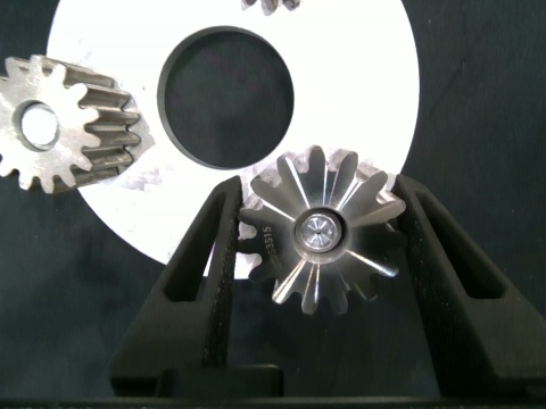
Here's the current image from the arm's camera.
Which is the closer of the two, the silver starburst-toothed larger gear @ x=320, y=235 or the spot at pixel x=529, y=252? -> the silver starburst-toothed larger gear @ x=320, y=235
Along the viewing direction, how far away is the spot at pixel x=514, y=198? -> approx. 5.3 in
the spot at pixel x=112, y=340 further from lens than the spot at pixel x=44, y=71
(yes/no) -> yes
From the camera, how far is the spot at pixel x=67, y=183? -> approx. 4.7 in
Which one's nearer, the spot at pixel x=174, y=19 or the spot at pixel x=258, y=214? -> the spot at pixel x=258, y=214
